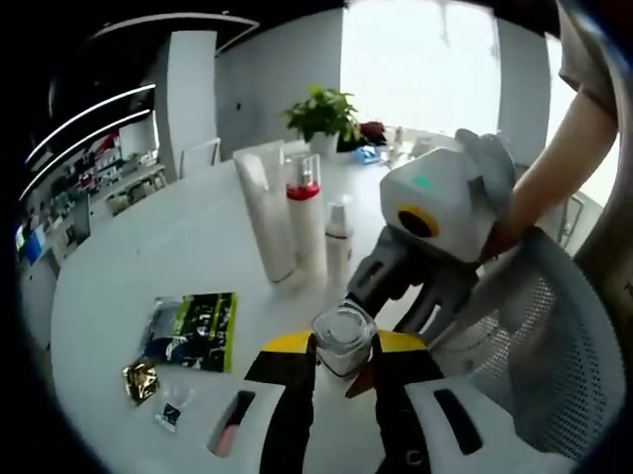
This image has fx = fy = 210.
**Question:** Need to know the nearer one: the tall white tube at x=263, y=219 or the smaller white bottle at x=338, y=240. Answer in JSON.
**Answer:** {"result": "tall white tube"}

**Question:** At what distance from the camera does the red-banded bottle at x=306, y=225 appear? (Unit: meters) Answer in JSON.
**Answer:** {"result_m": 0.247}

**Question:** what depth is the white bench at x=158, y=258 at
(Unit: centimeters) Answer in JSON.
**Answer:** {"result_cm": 31.8}

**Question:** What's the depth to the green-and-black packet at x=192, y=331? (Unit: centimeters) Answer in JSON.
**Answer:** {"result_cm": 20.2}

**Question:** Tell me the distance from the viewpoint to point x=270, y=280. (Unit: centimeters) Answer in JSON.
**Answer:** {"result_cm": 24.4}

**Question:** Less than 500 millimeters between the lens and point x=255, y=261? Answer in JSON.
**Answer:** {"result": true}

